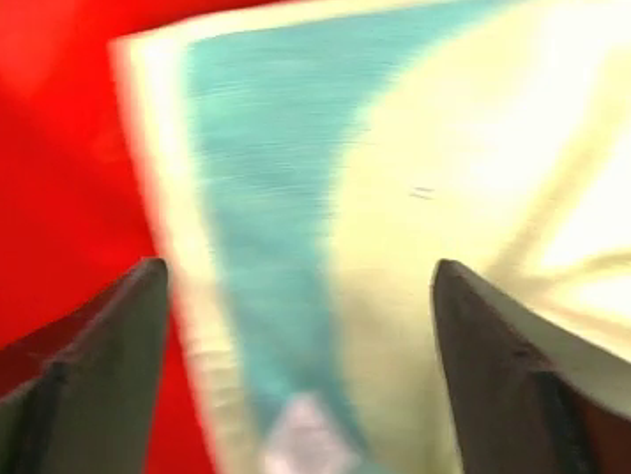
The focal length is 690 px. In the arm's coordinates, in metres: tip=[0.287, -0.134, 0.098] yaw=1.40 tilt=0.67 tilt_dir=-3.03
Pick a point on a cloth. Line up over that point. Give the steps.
Cloth: at (577, 119)
Going straight down, the gripper lands at: (353, 194)
Offset right in the picture ≈ 0.065 m
Offset up in the picture ≈ 0.025 m
Picture right, in the arm's axes = (cos(yaw), sin(yaw)) = (cos(1.40), sin(1.40)) = (0.170, 0.985)
Picture up, in the arm's axes = (-sin(yaw), cos(yaw)) = (-0.985, 0.170)
Move = offset right × picture right + offset up × picture up = 0.065 × (0.170, 0.985) + 0.025 × (-0.985, 0.170) = (-0.014, 0.068) m
Target = tip + move = (0.287, -0.134) + (-0.014, 0.068) = (0.273, -0.066) m
Distance to move = √((-0.014)² + 0.068²) = 0.069 m
Already lined up (within 0.02 m)? 0.069 ≥ 0.02, so no
